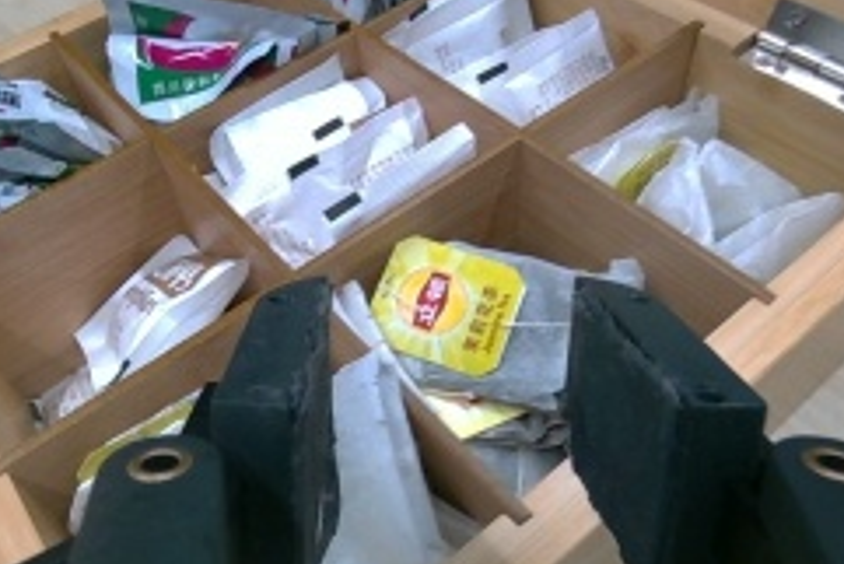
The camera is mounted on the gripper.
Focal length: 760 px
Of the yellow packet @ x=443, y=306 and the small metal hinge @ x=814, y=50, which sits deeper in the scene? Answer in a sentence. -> In this photo, of the yellow packet @ x=443, y=306 and the small metal hinge @ x=814, y=50, the more distant one is the small metal hinge.
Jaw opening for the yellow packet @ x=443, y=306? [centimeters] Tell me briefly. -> The estimated width of the yellow packet @ x=443, y=306 is 3.2 cm.
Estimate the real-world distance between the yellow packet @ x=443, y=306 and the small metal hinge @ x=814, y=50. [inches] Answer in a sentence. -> The Euclidean distance from the yellow packet @ x=443, y=306 to the small metal hinge @ x=814, y=50 measures 5.0 in.
